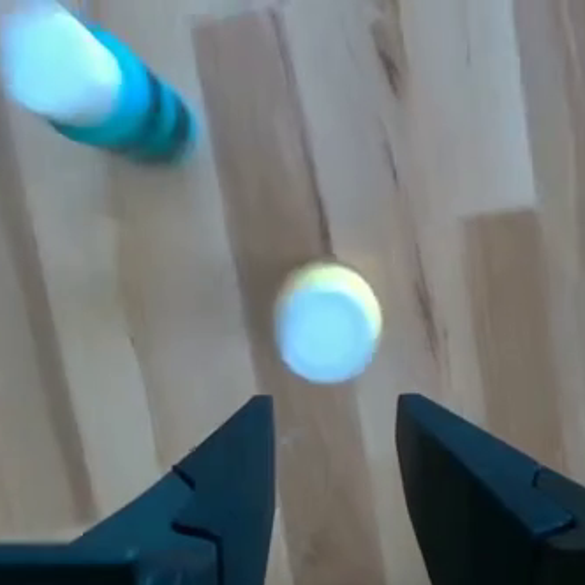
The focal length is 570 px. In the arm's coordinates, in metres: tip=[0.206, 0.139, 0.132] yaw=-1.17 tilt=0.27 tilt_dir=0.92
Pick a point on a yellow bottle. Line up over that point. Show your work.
Yellow bottle: at (330, 325)
Spot straight below the gripper: (354, 366)
Offset right in the picture ≈ -0.006 m
Offset up in the picture ≈ 0.011 m
Picture right, in the arm's axes = (cos(yaw), sin(yaw)) = (cos(-1.17), sin(-1.17)) = (0.390, -0.921)
Picture up, in the arm's axes = (-sin(yaw), cos(yaw)) = (0.921, 0.390)
Move = offset right × picture right + offset up × picture up = -0.006 × (0.390, -0.921) + 0.011 × (0.921, 0.390) = (0.008, 0.010) m
New position = tip + move = (0.206, 0.139) + (0.008, 0.010) = (0.214, 0.149) m
Length of the move = √(0.008² + 0.010²) = 0.013 m
Lined up already (within 0.02 m)? 0.013 < 0.02, so yes
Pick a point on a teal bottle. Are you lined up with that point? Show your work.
Teal bottle: at (97, 80)
Spot straight below the gripper: (354, 366)
Offset right in the picture ≈ -0.071 m
Offset up in the picture ≈ 0.077 m
Picture right, in the arm's axes = (cos(yaw), sin(yaw)) = (cos(-1.17), sin(-1.17)) = (0.390, -0.921)
Picture up, in the arm's axes = (-sin(yaw), cos(yaw)) = (0.921, 0.390)
Move = offset right × picture right + offset up × picture up = -0.071 × (0.390, -0.921) + 0.077 × (0.921, 0.390) = (0.043, 0.095) m
New position = tip + move = (0.206, 0.139) + (0.043, 0.095) = (0.249, 0.234) m
Length of the move = √(0.043² + 0.095²) = 0.104 m
Lined up (within 0.02 m)? 0.104 ≥ 0.02, so no
